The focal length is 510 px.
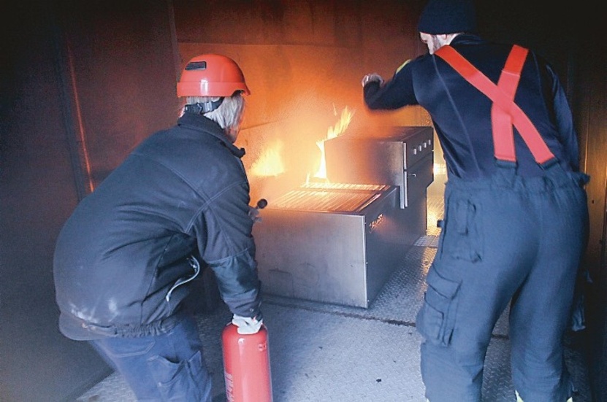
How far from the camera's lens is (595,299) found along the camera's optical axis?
241 cm

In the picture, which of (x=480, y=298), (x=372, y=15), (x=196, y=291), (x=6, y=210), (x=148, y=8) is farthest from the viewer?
(x=372, y=15)

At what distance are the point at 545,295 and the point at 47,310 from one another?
218cm

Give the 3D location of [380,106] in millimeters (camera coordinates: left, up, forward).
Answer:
(-340, 418, 2262)

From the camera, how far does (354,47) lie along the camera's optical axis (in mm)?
5176

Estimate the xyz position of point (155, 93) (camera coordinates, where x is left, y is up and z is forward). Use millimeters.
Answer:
(850, 623, 2965)

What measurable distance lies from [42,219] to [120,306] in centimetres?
90

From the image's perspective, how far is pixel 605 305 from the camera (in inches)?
82.5

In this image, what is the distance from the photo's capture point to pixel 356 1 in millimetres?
5102

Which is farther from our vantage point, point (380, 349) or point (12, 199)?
point (380, 349)

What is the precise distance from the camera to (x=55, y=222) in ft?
8.07

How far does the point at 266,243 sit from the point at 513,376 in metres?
1.88

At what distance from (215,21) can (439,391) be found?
258 cm

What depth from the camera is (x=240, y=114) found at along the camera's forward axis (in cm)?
210

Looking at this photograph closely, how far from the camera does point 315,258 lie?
3.46 metres

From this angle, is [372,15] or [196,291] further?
[372,15]

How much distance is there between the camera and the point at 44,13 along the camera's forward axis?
234 cm

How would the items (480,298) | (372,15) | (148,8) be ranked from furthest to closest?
1. (372,15)
2. (148,8)
3. (480,298)

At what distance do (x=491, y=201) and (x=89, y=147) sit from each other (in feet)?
6.27

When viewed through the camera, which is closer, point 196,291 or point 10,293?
point 10,293

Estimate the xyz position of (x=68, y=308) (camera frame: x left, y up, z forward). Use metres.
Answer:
(0.84, -0.39, 1.84)

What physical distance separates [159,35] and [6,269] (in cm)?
150

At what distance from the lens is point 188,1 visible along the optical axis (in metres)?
3.12
